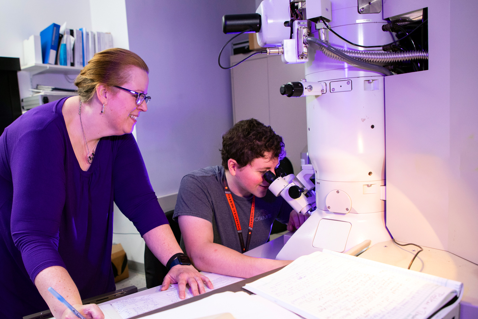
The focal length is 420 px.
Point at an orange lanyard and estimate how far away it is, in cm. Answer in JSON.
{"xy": [237, 217], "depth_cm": 175.3}
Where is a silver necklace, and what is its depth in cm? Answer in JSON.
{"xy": [92, 152], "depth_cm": 146.5}
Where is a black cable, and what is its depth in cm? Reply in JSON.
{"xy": [372, 46], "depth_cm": 129.2}
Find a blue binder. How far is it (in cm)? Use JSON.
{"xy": [49, 43], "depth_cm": 281.7}
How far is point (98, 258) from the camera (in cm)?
152.2
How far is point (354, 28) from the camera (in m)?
1.298
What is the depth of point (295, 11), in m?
1.348
